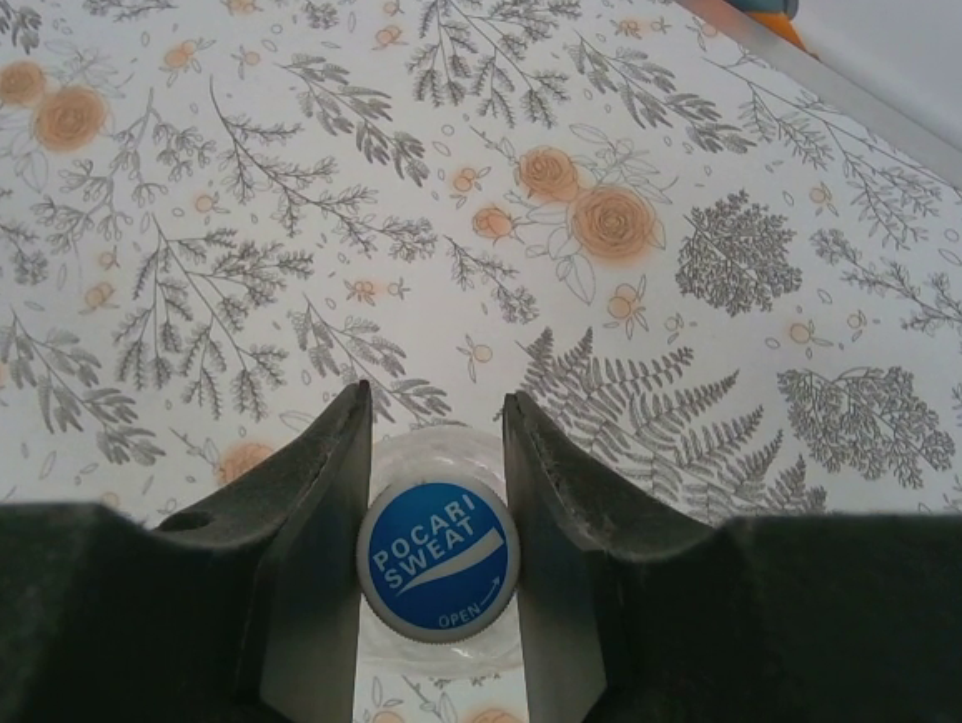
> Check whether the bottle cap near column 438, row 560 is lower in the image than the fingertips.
yes
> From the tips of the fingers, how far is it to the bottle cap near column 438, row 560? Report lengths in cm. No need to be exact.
5
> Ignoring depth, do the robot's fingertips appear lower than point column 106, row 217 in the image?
yes
